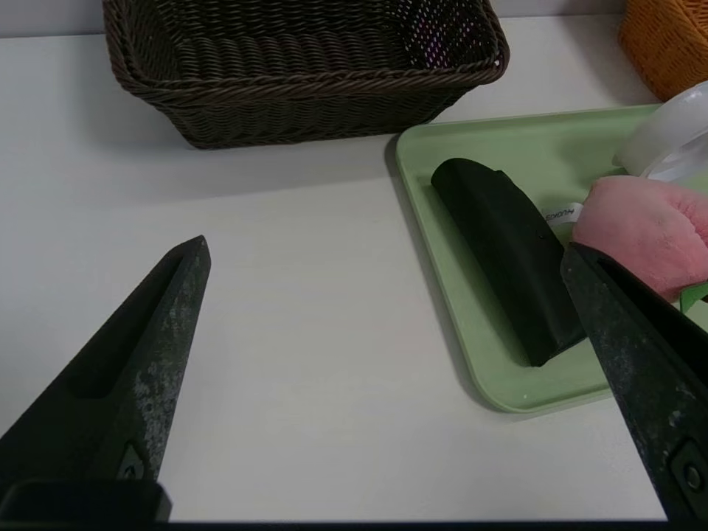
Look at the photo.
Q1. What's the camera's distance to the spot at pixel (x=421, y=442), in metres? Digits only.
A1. 0.325

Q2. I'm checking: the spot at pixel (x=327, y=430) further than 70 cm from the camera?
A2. No

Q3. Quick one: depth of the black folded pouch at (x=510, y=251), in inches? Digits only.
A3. 14.2

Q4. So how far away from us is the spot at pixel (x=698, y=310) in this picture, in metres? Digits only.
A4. 0.405

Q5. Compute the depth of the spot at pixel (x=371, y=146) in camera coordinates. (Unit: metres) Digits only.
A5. 0.446

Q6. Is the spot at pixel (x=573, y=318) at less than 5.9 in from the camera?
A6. No

